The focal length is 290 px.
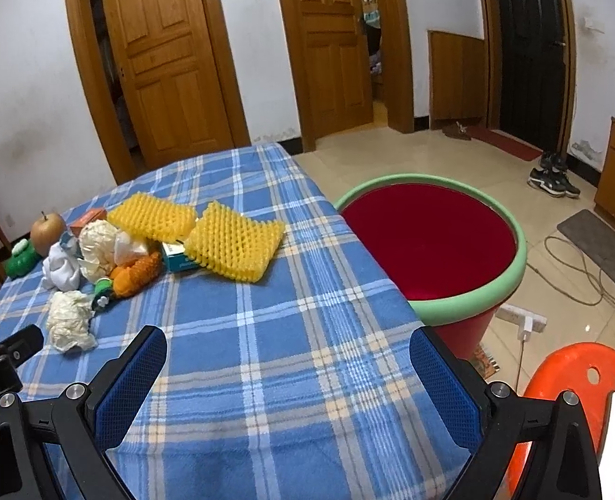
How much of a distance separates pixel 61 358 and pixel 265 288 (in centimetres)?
21.0

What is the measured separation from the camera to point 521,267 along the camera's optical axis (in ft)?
0.717

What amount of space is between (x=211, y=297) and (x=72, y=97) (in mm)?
1965

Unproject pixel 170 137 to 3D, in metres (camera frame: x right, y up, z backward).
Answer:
(-1.042, 0.867, -1.928)

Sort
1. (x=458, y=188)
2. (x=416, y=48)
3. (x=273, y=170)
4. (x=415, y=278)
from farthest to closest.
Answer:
(x=416, y=48) → (x=415, y=278) → (x=273, y=170) → (x=458, y=188)

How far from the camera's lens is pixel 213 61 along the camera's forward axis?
159.0 cm

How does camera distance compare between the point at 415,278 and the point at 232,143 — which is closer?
the point at 415,278

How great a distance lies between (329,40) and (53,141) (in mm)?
2171

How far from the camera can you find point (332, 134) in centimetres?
229.0

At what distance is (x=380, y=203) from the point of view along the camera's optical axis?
1.325 ft

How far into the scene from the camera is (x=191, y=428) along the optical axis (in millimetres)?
144

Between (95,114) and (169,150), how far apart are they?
0.718 meters

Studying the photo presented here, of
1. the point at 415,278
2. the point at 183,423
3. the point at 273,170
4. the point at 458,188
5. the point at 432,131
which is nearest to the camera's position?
the point at 183,423

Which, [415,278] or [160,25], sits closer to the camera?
[415,278]

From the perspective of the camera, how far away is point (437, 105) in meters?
2.092

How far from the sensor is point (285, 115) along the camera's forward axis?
1.813m

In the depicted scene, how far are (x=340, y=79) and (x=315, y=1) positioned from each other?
2.323ft

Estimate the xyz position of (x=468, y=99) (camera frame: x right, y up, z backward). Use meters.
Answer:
(1.506, 1.365, -2.101)

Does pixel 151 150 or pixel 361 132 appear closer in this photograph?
pixel 151 150

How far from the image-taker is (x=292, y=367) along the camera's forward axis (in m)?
0.177

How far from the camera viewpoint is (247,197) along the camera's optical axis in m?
0.368

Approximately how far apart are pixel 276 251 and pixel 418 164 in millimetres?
1679

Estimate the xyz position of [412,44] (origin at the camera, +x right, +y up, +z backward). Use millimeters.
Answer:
(840, 1581, -1727)
